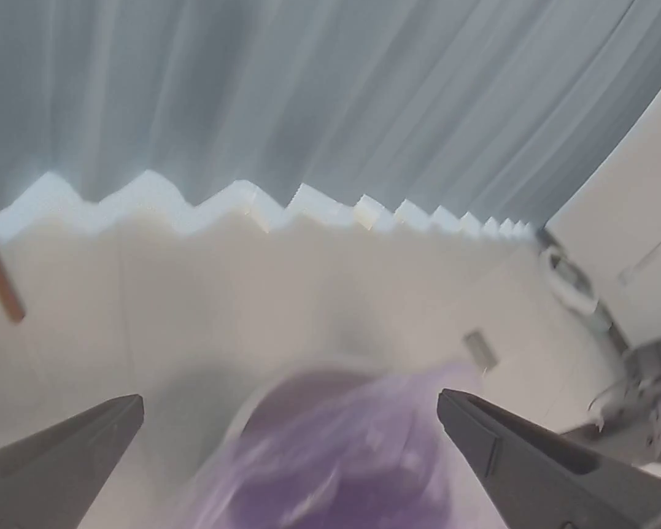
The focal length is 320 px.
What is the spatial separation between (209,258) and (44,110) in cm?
40.4

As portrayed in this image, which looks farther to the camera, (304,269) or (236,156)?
(304,269)

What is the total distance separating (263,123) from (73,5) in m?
0.412

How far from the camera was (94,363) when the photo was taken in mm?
367

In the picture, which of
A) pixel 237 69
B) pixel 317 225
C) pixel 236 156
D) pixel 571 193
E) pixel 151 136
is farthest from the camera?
pixel 571 193

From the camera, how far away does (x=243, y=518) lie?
177mm

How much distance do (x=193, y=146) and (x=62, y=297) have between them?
1.133ft

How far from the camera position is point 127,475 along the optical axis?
12.21 inches

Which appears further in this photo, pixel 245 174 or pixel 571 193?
pixel 571 193

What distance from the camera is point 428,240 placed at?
1.094 metres

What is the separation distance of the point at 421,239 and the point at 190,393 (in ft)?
2.857

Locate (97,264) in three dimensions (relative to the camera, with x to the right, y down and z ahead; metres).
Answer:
(-0.391, 0.005, 0.453)

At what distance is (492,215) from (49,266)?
5.172 ft

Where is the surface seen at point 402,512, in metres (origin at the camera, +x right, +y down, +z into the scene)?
(0.067, 0.212, 0.236)

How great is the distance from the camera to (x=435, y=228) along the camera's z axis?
117.9 centimetres

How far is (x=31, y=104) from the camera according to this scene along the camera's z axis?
0.323 meters

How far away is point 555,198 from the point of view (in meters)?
1.615

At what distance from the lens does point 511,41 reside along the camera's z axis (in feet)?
2.059

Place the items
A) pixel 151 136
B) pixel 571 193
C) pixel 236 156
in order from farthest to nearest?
pixel 571 193, pixel 236 156, pixel 151 136

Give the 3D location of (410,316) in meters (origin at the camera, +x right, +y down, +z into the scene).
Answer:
(0.201, 0.130, 0.793)

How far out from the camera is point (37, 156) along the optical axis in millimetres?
394

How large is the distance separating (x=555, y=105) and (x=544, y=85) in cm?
13.8

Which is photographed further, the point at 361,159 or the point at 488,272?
the point at 488,272
